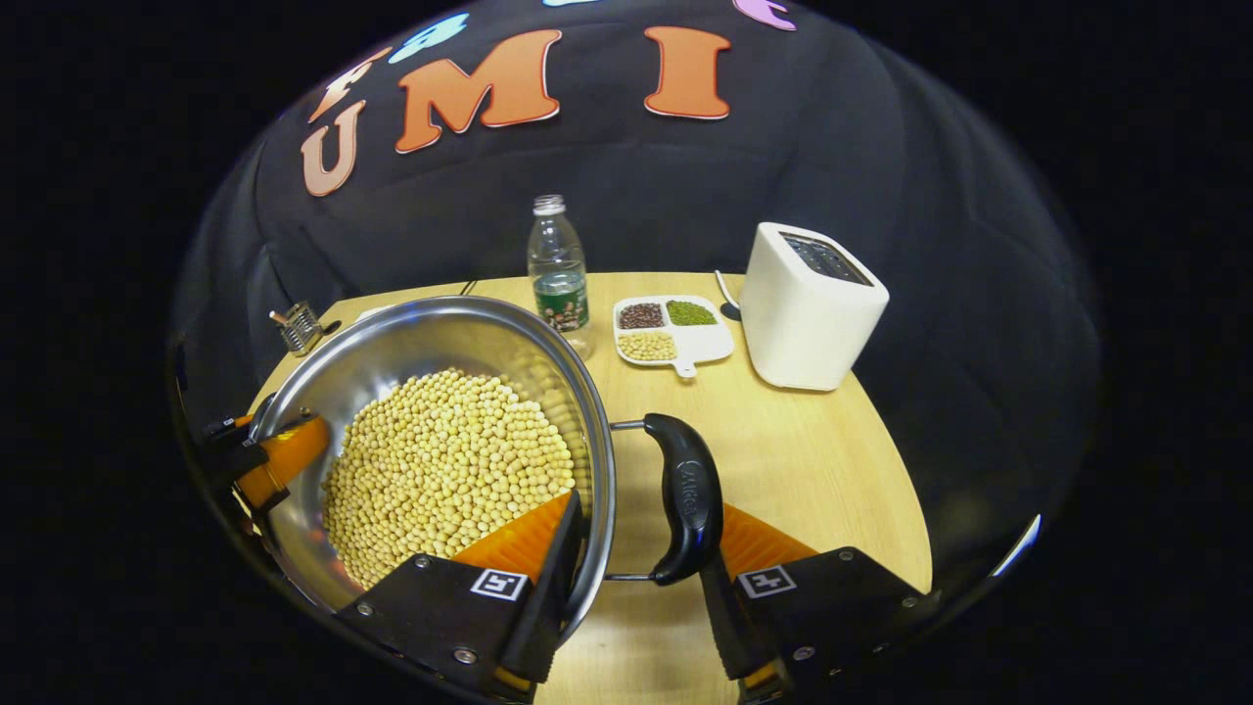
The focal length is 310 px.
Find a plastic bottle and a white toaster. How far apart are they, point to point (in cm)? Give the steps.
Plastic bottle: pixel (558, 274), depth: about 28.8 cm
White toaster: pixel (808, 304), depth: about 25.6 cm
Gap in the image plane: about 23.9 cm
Depth gap = 28.8 - 25.6 = 3.2 cm
Straight-line distance = sqrt(gap in the image plane^2 + depth gap^2) = sqrt(23.9^2 + 3.2^2) = 24.1 cm
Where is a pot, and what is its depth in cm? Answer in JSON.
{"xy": [440, 333], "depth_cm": 19.7}
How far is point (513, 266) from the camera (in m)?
0.603
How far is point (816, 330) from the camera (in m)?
0.269
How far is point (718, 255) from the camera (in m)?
0.593
